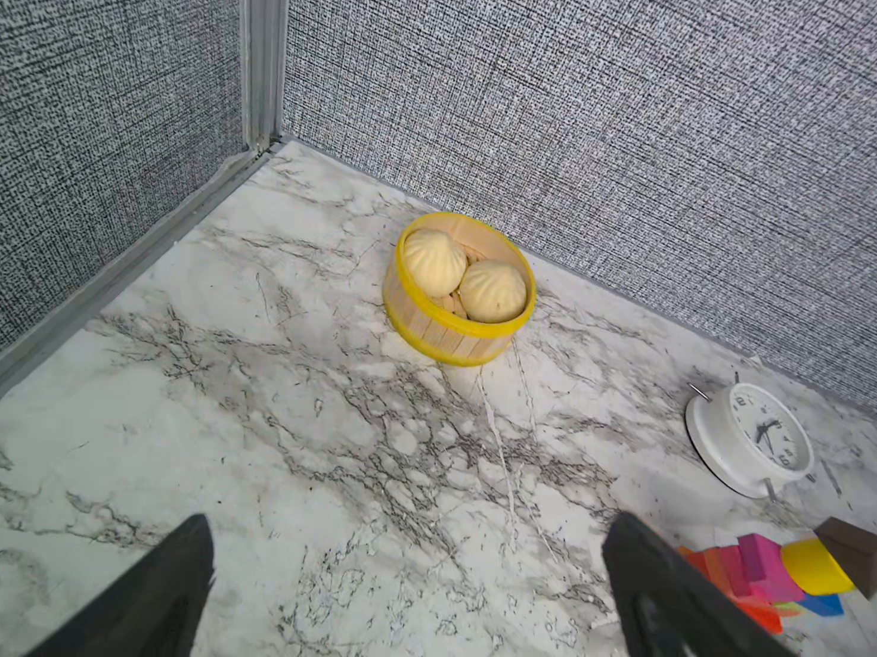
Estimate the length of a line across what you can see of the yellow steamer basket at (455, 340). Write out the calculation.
Real size ≈ 17.1 cm
Edge pixels: (425, 354), (489, 226)
Size in pixels = sqrt((489 - 425)^2 + (354 - 226)^2) = 143 px
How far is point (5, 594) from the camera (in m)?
0.238
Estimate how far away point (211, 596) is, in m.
0.263
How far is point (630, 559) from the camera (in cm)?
8.2
